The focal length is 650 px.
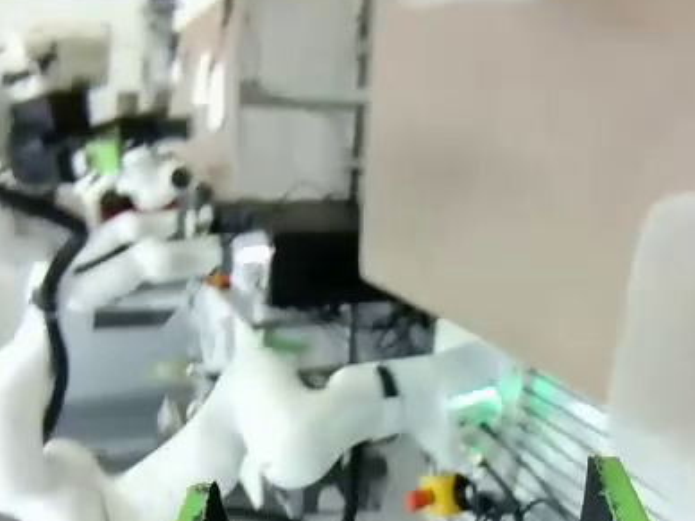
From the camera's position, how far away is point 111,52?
482.7 cm

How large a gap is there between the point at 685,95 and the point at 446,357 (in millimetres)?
600

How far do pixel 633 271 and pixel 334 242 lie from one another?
159.4cm

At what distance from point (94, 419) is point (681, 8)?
16.500 ft

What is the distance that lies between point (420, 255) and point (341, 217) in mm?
1437

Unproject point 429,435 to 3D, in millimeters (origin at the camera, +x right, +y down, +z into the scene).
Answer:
(121, 262, 947)

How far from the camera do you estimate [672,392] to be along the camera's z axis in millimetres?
495

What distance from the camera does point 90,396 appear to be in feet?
15.485

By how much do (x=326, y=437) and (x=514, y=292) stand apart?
0.312 metres

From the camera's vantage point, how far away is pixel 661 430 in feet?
1.627

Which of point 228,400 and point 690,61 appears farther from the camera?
point 228,400

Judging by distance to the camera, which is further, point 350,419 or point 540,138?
point 350,419

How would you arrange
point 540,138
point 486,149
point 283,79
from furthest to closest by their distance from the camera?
point 283,79 > point 486,149 > point 540,138

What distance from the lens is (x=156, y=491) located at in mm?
829

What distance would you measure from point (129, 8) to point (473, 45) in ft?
15.868

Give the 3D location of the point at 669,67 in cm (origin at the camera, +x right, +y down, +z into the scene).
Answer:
(27.2, -17.3, 49.9)

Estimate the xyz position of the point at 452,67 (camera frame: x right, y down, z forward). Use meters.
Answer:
(0.133, -0.254, 0.817)

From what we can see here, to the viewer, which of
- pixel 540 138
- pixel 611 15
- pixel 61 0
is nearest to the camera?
pixel 611 15

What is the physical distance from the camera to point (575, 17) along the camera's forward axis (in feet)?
1.970

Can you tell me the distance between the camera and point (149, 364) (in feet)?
15.791

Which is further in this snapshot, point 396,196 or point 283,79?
point 283,79

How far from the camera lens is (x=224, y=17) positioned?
1883 millimetres

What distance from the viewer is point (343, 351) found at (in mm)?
2905
